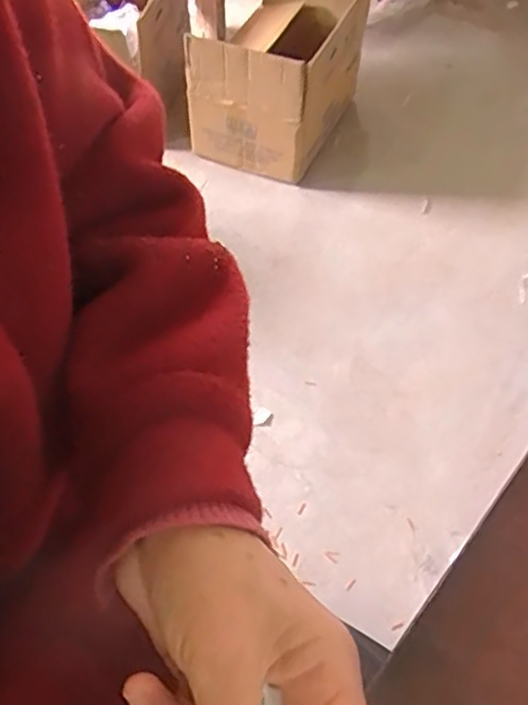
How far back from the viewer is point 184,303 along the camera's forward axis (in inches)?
11.50

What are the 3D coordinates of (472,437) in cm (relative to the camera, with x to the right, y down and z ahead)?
(37.2, 15.2, 118.7)

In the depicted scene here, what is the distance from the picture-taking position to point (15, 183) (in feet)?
0.771

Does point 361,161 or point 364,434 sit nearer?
point 364,434

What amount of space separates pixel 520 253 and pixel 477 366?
12.93 inches

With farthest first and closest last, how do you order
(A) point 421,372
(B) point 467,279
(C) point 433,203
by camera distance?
(C) point 433,203, (B) point 467,279, (A) point 421,372

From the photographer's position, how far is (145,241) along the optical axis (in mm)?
305

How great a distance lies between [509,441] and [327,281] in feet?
1.526

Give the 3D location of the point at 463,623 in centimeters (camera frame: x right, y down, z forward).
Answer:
(9.7, 13.2, 32.2)

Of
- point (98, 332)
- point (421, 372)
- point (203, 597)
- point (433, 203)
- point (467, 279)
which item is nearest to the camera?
point (203, 597)

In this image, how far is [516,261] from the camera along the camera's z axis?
1423 mm

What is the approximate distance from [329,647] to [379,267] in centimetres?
123.0

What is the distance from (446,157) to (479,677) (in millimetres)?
1512

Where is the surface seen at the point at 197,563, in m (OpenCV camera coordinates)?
(-0.022, 0.071, 0.220)

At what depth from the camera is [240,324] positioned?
0.293m

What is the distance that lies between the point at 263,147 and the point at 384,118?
42.0cm

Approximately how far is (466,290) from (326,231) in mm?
329

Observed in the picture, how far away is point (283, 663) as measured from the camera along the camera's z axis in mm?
219

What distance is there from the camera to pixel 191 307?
29.1 cm

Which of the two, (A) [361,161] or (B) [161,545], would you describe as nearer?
(B) [161,545]

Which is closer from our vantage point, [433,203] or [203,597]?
[203,597]

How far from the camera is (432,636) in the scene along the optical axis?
319mm

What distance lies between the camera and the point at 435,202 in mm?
1540
